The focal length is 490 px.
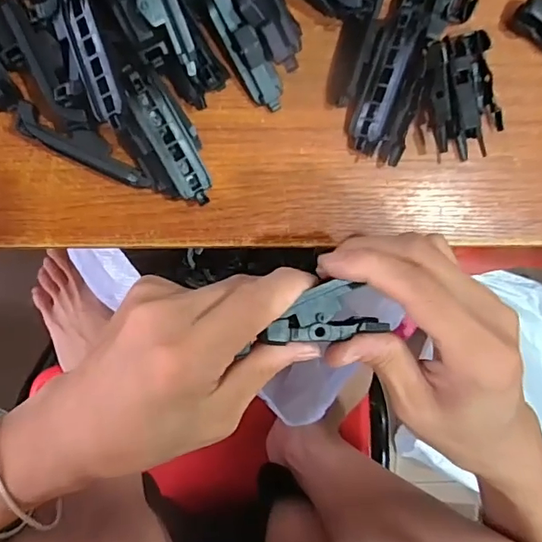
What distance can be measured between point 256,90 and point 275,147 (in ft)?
0.105

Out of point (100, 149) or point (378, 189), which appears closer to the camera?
point (100, 149)

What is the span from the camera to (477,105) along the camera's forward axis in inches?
11.01

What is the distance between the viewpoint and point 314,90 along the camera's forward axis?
27.1 centimetres

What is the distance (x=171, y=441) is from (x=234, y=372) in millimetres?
36

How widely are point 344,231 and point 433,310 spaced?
96 millimetres

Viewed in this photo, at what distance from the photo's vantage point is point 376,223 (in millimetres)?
284

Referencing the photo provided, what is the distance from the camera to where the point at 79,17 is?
0.218m

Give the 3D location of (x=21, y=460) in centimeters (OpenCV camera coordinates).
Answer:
(-10.6, 7.9, 19.8)

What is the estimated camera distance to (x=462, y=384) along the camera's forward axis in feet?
0.667

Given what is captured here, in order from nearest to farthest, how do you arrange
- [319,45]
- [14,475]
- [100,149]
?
[14,475]
[100,149]
[319,45]

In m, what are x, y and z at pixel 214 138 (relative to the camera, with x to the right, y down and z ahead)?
(-0.032, -0.073, 0.263)

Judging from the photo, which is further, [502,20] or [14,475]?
[502,20]

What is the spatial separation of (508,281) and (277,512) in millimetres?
597

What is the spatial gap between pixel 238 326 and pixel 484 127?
0.198 metres

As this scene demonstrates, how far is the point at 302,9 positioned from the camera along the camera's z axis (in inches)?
10.39

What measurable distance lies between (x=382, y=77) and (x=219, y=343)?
0.571 feet

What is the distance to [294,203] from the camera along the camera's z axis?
275 mm

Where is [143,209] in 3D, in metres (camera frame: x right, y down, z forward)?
(-0.072, -0.034, 0.262)

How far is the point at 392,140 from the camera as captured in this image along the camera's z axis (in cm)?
26.6

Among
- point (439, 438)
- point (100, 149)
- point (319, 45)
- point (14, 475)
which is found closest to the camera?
point (14, 475)

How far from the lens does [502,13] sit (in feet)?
0.918

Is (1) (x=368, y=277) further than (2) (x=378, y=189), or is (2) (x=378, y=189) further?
(2) (x=378, y=189)
